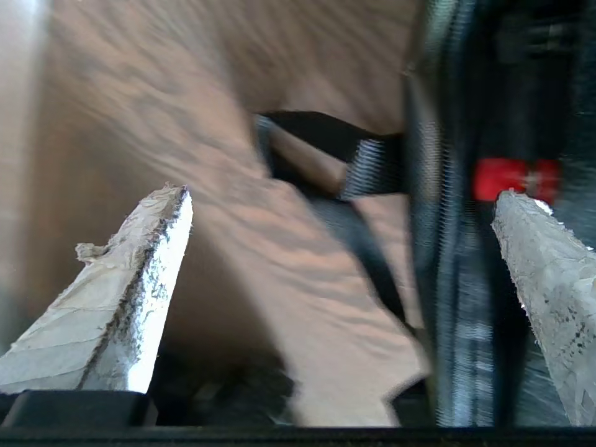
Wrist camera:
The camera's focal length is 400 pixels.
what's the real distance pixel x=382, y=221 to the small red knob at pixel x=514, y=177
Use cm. 17.2 centimeters
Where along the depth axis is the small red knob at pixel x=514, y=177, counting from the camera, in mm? 132 millimeters
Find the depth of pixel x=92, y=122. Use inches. 15.7 inches
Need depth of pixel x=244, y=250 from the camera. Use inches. 15.1 inches
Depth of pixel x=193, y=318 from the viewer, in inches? 18.5 inches
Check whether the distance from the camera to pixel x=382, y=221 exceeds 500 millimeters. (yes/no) no
